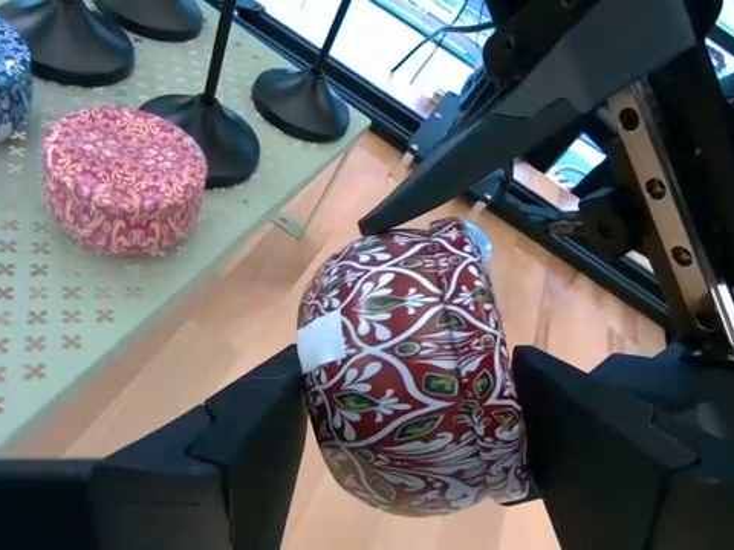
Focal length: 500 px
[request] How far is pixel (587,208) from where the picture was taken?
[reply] 17.1 cm
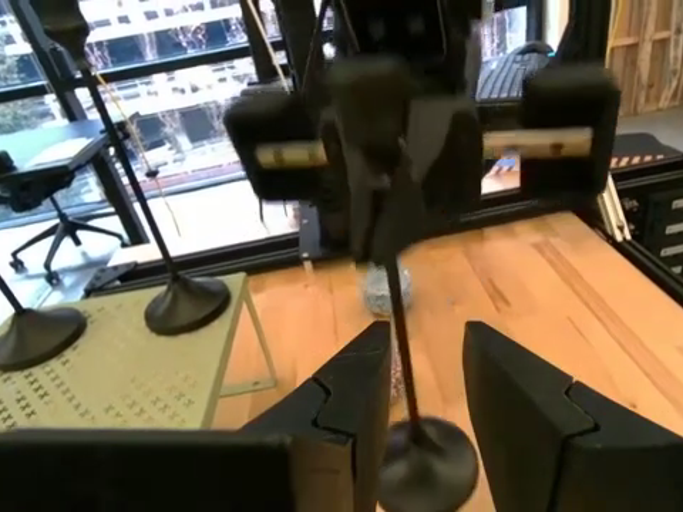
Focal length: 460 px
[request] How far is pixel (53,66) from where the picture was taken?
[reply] 299.6 cm
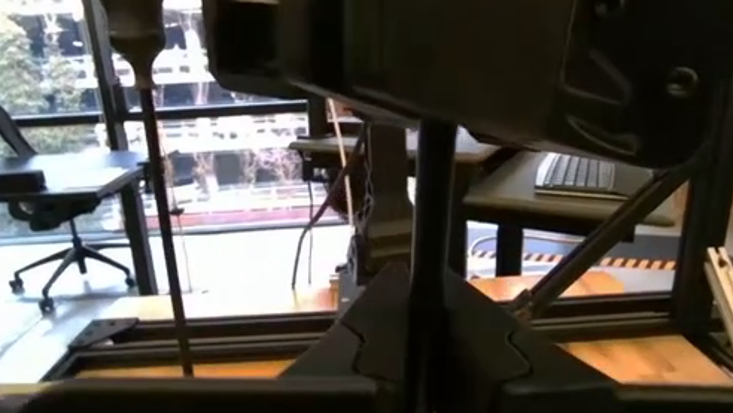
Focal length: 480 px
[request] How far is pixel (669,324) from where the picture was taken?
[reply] 58.7 cm
